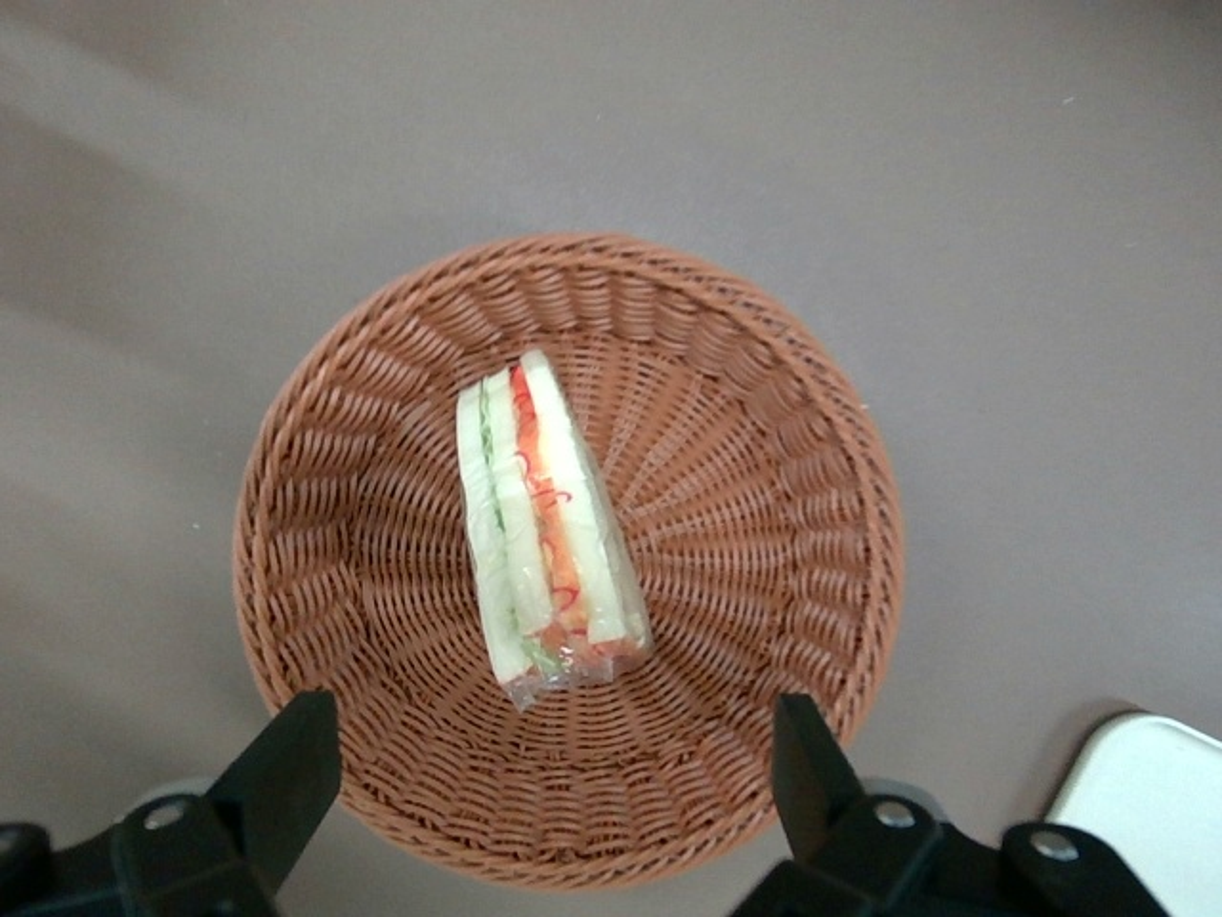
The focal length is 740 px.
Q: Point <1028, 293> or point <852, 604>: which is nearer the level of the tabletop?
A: point <1028, 293>
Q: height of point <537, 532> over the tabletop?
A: about 0.108 m
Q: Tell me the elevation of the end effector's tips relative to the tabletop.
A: about 0.215 m
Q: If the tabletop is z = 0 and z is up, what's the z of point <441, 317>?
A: about 0.042 m
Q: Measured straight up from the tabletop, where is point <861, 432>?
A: about 0.057 m
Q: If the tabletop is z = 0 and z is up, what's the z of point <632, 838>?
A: about 0.045 m
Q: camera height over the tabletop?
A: about 0.373 m
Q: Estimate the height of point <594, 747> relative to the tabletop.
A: about 0.016 m
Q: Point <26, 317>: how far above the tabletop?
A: about 0.000 m
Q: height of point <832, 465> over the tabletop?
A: about 0.046 m
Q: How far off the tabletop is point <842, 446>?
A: about 0.053 m
